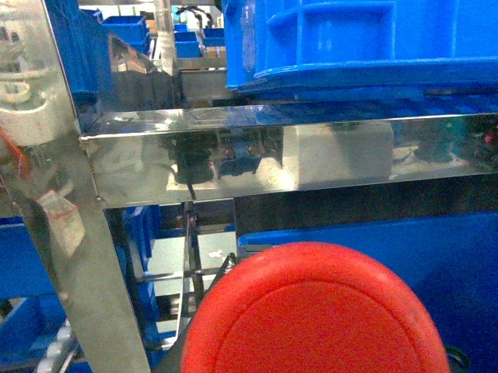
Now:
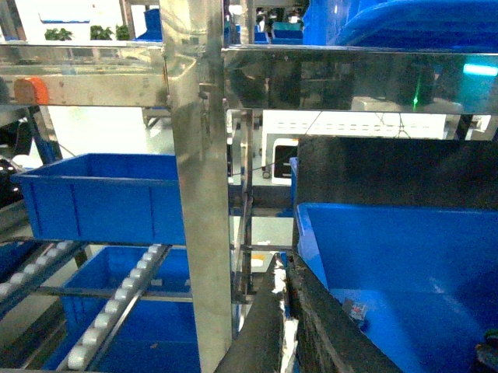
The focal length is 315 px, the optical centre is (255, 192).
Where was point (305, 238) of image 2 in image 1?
hidden
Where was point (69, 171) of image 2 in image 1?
out of view
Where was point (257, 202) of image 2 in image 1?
[201, 219]
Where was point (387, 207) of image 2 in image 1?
[331, 228]
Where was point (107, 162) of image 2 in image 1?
hidden
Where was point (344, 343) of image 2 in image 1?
on the gripper
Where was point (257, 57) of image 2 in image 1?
[133, 142]
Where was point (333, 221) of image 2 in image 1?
hidden
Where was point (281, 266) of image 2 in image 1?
on the gripper
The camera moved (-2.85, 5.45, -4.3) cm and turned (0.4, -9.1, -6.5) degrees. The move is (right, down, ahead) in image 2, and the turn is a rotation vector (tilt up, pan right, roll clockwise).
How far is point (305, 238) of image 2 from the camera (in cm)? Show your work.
In image 1: hidden, so can't triangulate
Depth ≈ 43.1 cm
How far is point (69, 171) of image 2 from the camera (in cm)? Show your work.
In image 1: out of view, so can't triangulate
Depth ≈ 92.8 cm
